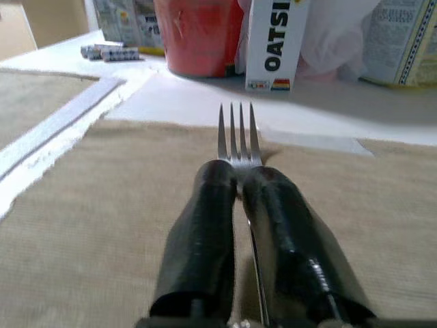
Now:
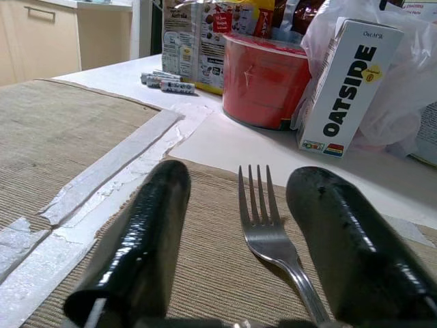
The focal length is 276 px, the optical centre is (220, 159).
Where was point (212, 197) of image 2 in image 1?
[144, 149]
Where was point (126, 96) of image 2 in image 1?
[61, 72]
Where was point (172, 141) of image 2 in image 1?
[109, 105]
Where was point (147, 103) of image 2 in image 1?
[84, 75]
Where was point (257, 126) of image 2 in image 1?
[202, 77]
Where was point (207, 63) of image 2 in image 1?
[147, 23]
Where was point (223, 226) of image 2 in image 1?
[152, 173]
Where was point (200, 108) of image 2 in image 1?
[144, 71]
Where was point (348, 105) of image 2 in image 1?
[283, 33]
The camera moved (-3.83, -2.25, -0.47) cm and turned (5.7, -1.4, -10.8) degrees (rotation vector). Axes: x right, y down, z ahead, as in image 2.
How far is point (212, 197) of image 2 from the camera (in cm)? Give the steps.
Match in image 1: (144, 149)
Lens distortion: small
With the camera's turn undone = (144, 149) rotated by (-5.7, 1.4, 10.8) degrees = (152, 163)
Disparity in x = 152 - 212 = -60 px
Pixels from centre = 152 - 220 = -68 px
Depth = (focal length × move right - pixels from centre × move ahead) / disparity = (276 × (-3.83) - (-68) × (-0.47)) / (-60) = (-1057.08 - 31.96) / (-60) = -1089.04 / (-60) = 18.2 cm
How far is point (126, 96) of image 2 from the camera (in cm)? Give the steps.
Match in image 1: (61, 72)
Lens distortion: small
With the camera's turn undone = (61, 72) rotated by (-5.7, 1.4, 10.8) degrees = (90, 76)
Disparity in x = 90 - 126 = -36 px
Pixels from centre = 90 - 220 = -130 px
Depth = (focal length × move right - pixels from centre × move ahead) / disparity = (276 × (-3.83) - (-130) × (-0.47)) / (-36) = (-1057.08 - 61.1) / (-36) = -1118.18 / (-36) = 31.1 cm
